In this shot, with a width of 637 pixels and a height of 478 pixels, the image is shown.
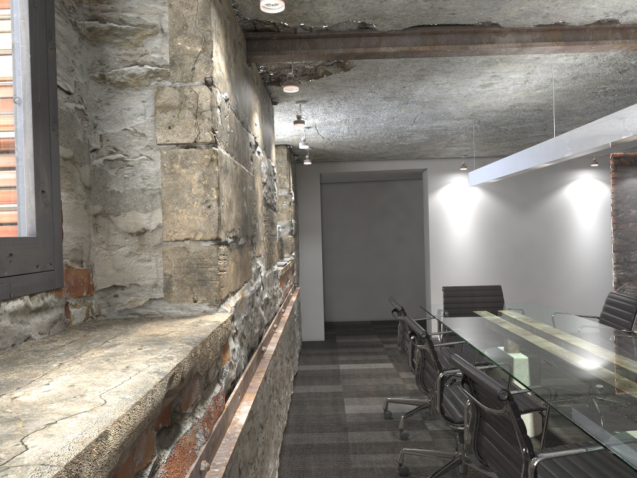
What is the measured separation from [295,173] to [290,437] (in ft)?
11.4

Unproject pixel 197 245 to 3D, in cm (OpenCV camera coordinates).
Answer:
(-35, 2, 159)

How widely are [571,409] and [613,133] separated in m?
1.10

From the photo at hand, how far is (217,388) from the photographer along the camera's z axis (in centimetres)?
141

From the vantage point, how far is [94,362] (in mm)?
1030

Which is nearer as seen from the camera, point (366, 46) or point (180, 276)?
point (180, 276)

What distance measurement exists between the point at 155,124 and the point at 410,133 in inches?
141

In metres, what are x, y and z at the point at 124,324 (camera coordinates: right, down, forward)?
(-0.52, 0.23, 1.48)

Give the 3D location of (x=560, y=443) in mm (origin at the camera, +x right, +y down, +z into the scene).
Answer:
(1450, 1223, 3301)

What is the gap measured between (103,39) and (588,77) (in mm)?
2714

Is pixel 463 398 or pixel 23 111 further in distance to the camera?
pixel 463 398

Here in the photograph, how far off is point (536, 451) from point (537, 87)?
2.21 m

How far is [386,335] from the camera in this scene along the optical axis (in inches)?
269

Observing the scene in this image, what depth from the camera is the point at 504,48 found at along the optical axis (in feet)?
7.67

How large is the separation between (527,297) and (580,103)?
10.8 feet

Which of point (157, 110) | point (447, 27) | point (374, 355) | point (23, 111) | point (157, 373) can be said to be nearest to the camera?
point (157, 373)

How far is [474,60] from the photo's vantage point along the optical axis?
109 inches

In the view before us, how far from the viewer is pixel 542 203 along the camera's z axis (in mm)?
6599

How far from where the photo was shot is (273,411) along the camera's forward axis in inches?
116

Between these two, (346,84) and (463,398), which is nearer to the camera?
(463,398)

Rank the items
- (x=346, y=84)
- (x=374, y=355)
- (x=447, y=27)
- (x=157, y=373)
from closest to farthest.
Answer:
(x=157, y=373)
(x=447, y=27)
(x=346, y=84)
(x=374, y=355)

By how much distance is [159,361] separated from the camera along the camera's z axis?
1.03 m

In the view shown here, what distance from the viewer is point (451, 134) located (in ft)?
16.2
